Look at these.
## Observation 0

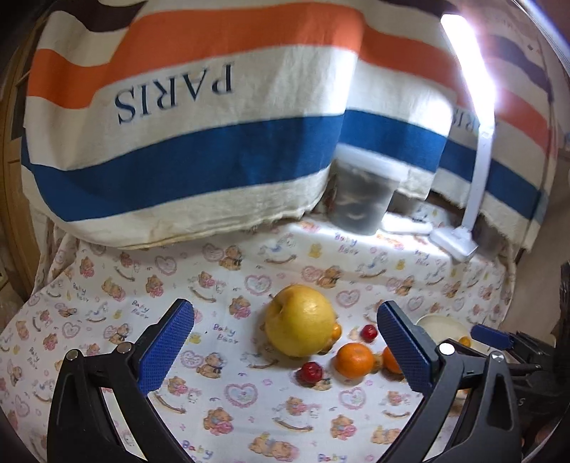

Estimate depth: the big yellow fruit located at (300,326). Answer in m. roughly 0.218 metres
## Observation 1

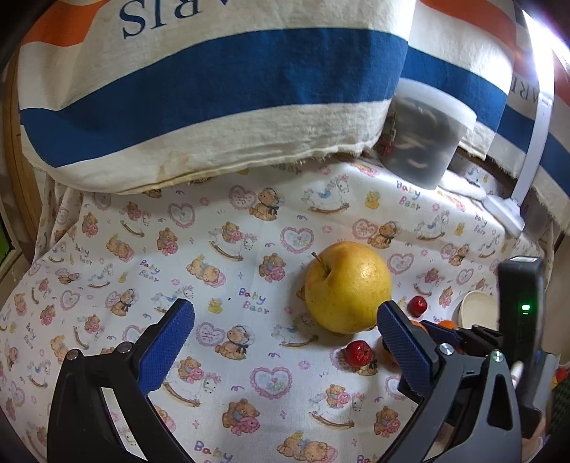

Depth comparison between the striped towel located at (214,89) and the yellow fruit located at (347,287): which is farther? the yellow fruit
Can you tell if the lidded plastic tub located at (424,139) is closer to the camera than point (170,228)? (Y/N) Y
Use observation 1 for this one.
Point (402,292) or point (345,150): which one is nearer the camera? point (345,150)
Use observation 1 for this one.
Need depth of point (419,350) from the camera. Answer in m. roughly 0.064 metres
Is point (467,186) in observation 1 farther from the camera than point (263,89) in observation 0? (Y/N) Y
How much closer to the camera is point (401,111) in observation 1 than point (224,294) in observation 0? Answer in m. 0.113 metres
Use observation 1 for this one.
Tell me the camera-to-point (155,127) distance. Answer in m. roughly 0.131 metres
